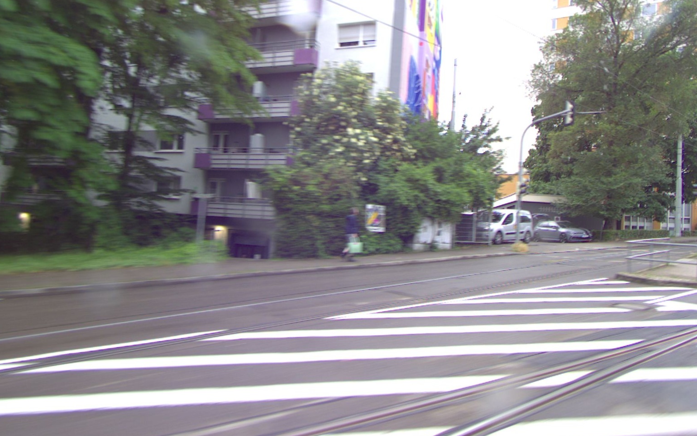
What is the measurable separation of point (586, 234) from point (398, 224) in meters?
17.2

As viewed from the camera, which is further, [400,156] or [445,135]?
[445,135]

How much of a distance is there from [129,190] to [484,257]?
559 inches

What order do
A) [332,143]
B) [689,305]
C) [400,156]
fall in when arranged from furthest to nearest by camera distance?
[400,156]
[332,143]
[689,305]

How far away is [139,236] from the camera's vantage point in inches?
749

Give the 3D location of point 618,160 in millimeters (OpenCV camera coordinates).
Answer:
(18590, -3831, 31264)

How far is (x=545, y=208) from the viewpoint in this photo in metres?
34.1

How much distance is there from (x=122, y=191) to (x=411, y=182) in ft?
38.4

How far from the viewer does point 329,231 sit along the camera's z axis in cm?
1579

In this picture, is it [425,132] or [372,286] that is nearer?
[372,286]

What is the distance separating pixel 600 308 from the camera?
24.4 ft

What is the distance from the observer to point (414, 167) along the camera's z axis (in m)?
17.8

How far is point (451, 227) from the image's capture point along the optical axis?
2025cm

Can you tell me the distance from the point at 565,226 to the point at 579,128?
680cm

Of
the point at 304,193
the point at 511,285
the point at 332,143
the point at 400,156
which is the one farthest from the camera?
the point at 400,156

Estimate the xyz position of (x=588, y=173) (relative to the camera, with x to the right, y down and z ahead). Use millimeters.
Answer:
(15427, -2760, 29213)

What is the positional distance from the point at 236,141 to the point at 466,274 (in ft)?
60.2

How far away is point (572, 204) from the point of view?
30.4 m

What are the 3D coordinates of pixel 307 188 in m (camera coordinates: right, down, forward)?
(-1.37, -0.97, 14.95)

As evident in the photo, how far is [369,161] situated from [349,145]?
5.32 ft

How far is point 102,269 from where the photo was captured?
427 inches

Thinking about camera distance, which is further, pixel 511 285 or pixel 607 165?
pixel 607 165

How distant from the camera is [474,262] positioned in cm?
1399
